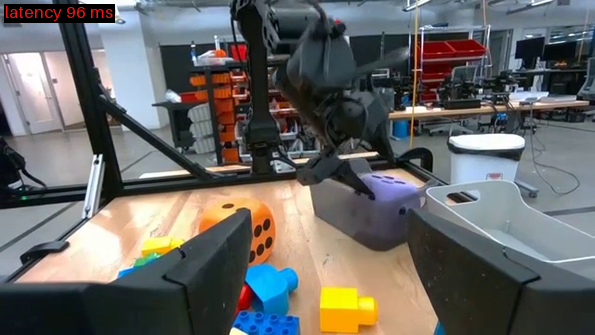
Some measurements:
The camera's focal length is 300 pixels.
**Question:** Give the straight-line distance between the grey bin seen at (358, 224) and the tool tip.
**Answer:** 0.358 m.

